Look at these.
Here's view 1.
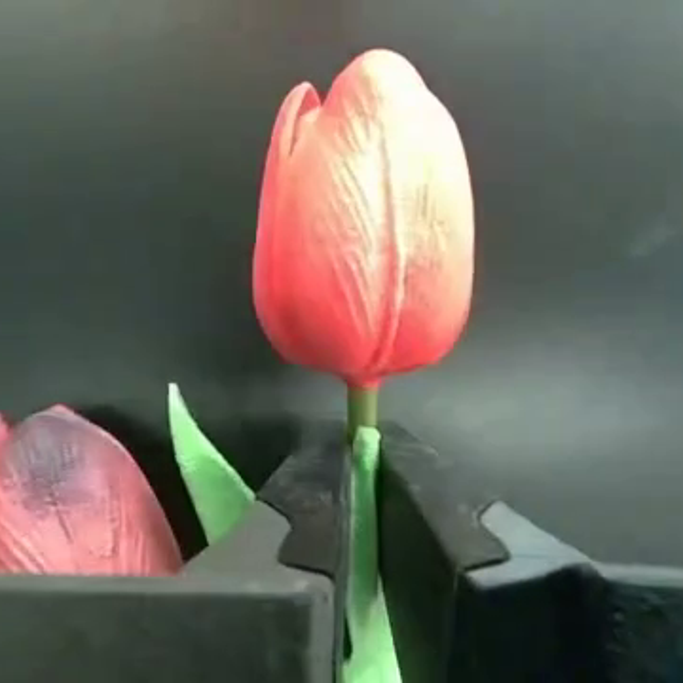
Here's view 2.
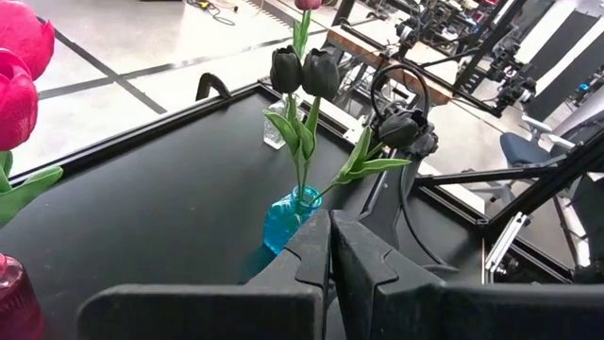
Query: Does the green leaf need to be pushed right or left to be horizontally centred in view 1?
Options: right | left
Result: right
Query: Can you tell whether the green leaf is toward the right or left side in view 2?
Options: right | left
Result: left
